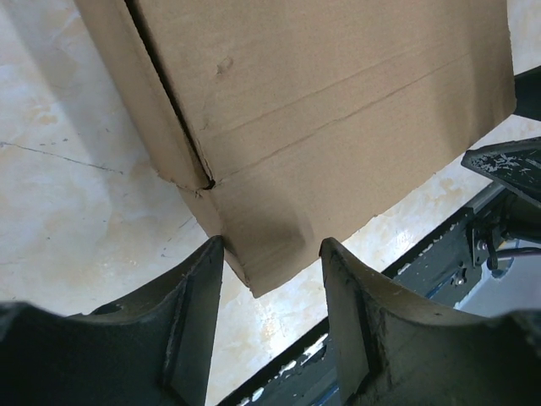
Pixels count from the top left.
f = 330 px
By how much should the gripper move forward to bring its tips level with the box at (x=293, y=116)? The along-axis distance from the fingertips to the box works out to 3.9 centimetres.
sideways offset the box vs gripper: The lateral shift required before the jaws line up with the box is 0.7 centimetres to the right.
